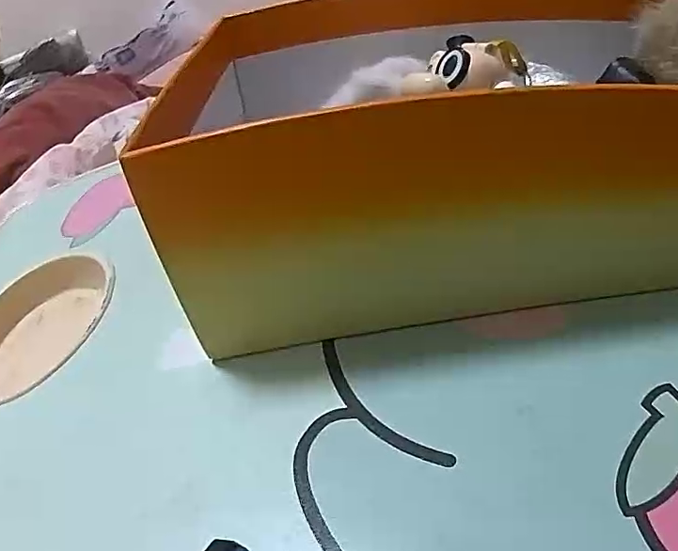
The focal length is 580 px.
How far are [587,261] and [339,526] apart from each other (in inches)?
4.00

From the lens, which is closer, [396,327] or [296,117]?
[296,117]

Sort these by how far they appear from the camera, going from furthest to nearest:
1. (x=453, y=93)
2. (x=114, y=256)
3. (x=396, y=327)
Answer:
(x=114, y=256) > (x=396, y=327) > (x=453, y=93)

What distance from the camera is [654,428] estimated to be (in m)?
0.13

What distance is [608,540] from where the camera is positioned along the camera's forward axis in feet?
0.36

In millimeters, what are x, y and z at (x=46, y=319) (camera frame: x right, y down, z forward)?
(-132, 12, 233)

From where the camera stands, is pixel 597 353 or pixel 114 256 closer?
pixel 597 353

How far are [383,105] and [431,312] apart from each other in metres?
0.07

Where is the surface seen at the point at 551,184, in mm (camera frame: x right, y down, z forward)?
(53, -24, 139)

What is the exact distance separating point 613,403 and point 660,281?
5.0 cm

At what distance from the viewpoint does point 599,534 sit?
4.40 inches

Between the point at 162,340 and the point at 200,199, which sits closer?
the point at 200,199

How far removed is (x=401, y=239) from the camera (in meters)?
0.15

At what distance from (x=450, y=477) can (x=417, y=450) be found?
0.01 m

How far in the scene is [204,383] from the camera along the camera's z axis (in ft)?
0.58

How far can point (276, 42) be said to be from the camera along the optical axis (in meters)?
0.25

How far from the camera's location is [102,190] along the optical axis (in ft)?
1.02

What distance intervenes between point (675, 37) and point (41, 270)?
0.27 metres

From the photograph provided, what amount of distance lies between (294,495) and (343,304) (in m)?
0.06

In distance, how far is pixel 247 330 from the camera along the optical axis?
174 millimetres

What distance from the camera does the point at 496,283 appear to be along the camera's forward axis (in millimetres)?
163

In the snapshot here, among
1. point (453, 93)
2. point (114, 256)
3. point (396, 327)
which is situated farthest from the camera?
point (114, 256)

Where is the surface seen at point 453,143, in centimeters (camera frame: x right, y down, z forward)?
(2.5, -3.1, 13.2)
